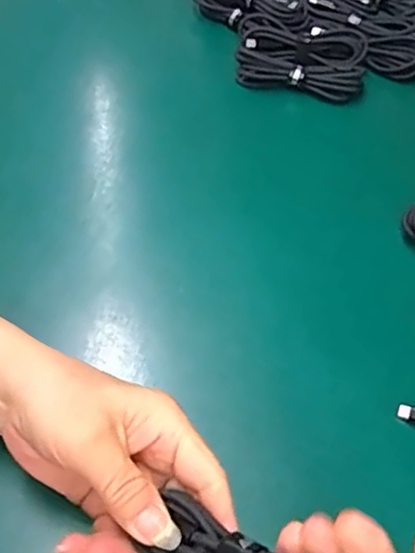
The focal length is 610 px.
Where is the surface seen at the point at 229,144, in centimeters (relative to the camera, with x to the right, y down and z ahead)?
(3.8, -23.6, 110.1)

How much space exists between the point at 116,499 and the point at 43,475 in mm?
60

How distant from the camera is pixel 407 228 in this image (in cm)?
44.5

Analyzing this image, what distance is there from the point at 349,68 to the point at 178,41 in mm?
594

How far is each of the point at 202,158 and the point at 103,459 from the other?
35.46 inches

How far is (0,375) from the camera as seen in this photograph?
11.85 inches

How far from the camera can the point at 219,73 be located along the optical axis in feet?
3.51

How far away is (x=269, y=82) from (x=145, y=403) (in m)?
0.36

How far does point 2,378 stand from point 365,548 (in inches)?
7.17

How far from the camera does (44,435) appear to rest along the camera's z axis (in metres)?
0.27

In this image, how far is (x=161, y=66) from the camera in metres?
1.08

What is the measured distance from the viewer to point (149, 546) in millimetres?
258

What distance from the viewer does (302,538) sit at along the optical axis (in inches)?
9.22

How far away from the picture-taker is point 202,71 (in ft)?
3.54

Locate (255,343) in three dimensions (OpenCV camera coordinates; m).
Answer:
(0.078, 0.113, 1.031)

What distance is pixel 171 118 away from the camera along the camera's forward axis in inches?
43.59

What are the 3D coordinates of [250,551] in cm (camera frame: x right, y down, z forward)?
(1.7, 11.0, 24.4)

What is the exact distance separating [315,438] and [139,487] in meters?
0.74
